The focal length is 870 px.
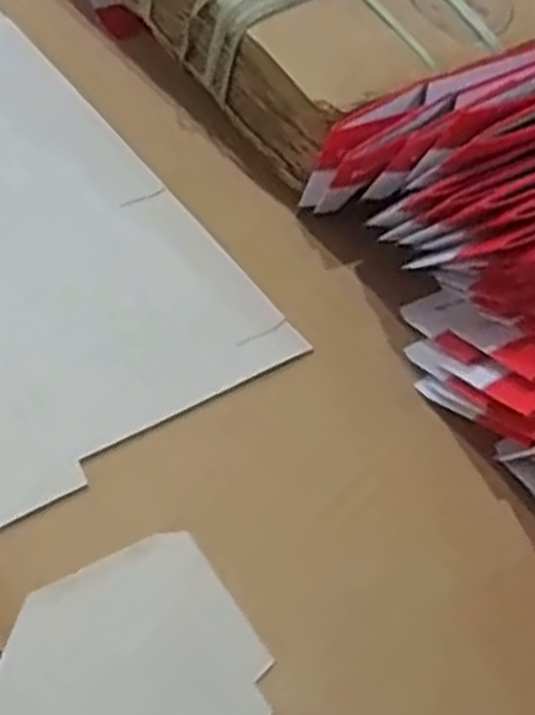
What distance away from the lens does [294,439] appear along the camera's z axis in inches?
26.99

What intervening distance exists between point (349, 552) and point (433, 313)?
0.200 metres

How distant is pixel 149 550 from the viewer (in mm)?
537

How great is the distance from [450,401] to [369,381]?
7.4 cm

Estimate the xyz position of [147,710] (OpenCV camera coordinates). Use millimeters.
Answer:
(-70, 207, 489)

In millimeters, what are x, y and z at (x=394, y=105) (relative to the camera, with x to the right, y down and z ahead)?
(101, -201, 725)

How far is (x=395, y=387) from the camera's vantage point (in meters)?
0.681

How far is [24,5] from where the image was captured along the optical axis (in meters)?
1.008

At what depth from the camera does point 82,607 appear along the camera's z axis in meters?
0.508

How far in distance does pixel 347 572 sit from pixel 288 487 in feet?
0.263

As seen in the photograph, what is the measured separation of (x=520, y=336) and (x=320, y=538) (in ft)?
0.694

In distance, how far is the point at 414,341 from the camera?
0.699 m

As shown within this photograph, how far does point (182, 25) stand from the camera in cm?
80.1

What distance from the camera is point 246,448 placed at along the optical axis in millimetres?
686

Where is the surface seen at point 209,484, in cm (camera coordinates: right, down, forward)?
(-4.7, 10.2, 68.2)

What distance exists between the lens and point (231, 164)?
833mm
